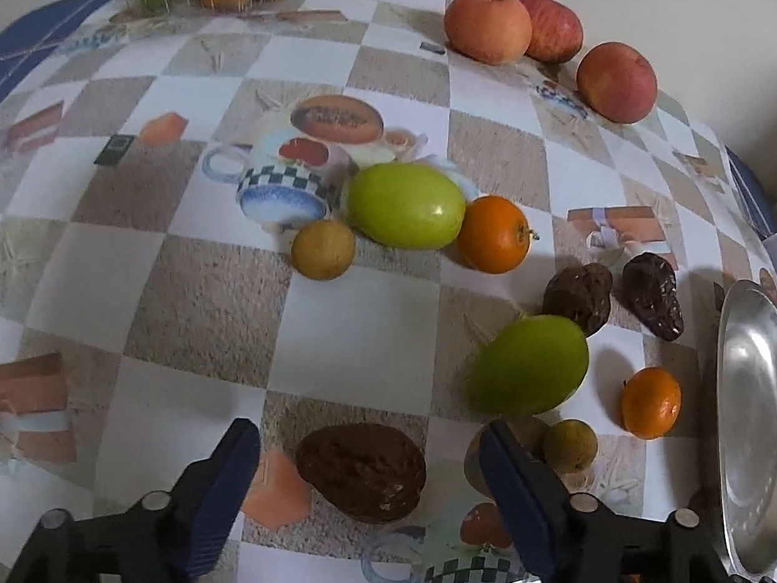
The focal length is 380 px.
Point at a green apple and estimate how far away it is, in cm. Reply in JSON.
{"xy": [402, 205], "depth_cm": 14.6}
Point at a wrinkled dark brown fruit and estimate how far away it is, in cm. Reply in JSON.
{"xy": [367, 470], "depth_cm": 11.3}
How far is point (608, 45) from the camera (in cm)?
21.4
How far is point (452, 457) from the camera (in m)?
0.145
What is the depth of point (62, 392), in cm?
12.7
